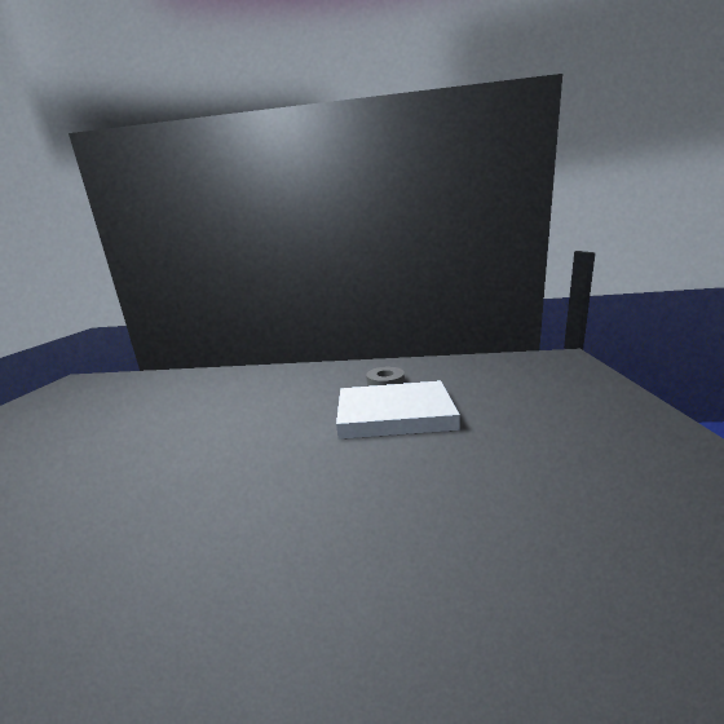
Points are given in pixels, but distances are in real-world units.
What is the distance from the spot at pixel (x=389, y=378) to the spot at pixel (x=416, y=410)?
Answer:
About 146mm
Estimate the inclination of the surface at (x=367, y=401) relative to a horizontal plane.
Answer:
About 0 degrees
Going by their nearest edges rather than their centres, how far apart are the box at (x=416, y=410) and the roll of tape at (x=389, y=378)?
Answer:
About 33mm
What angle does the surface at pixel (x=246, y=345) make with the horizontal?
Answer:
About 90 degrees
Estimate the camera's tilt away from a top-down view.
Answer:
About 71 degrees
